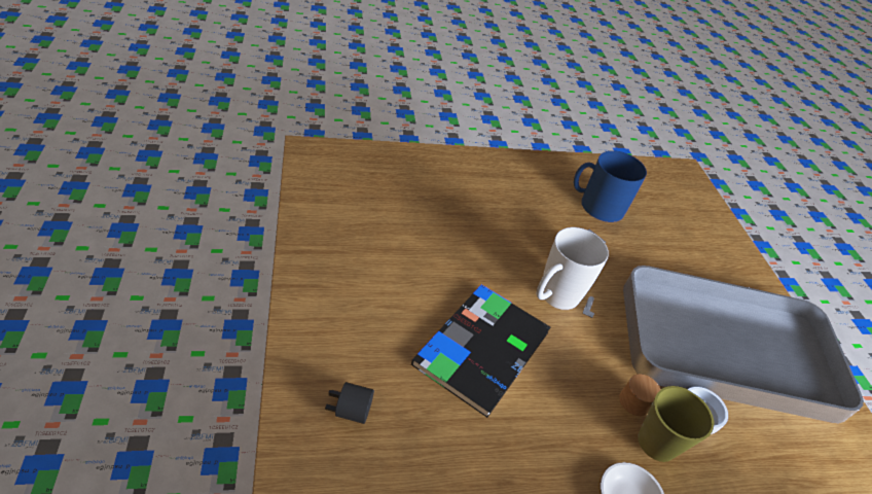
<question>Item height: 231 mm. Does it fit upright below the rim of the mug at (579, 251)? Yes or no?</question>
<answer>No.</answer>
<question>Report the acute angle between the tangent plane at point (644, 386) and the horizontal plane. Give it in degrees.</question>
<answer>Roughly 0°.</answer>
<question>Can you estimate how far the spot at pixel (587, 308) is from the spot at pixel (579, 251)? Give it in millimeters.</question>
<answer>Roughly 94 mm.</answer>
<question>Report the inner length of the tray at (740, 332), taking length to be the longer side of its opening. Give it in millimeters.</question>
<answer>Roughly 335 mm.</answer>
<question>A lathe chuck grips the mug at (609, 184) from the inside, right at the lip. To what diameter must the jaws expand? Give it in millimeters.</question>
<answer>Roughly 91 mm.</answer>
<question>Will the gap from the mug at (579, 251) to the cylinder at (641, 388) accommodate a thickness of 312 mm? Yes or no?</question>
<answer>No.</answer>
